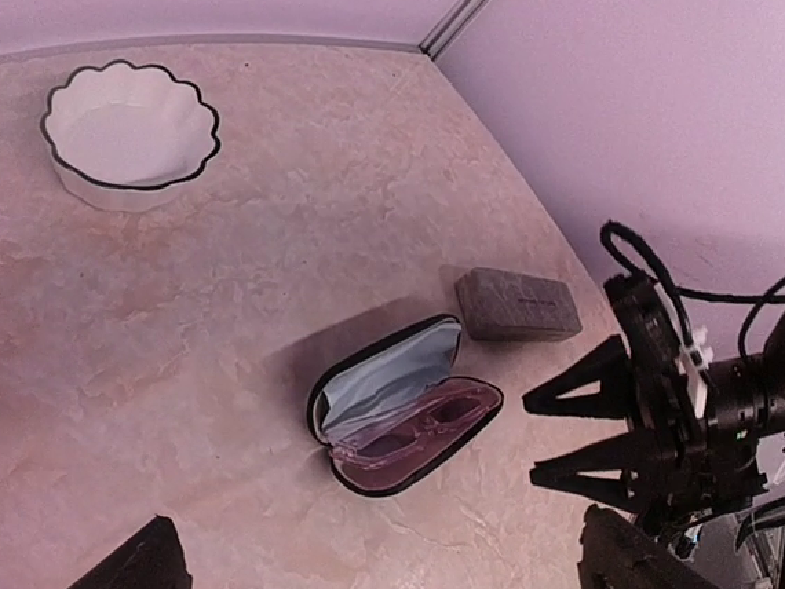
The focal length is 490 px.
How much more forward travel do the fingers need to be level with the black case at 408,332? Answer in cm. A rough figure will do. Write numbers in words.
Twenty-five centimetres
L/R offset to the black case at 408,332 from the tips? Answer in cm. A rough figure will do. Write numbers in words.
Two centimetres right
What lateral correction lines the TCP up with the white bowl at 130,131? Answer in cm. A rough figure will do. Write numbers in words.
Twenty centimetres left
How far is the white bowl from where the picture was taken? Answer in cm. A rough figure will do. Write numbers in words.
Thirty-five centimetres
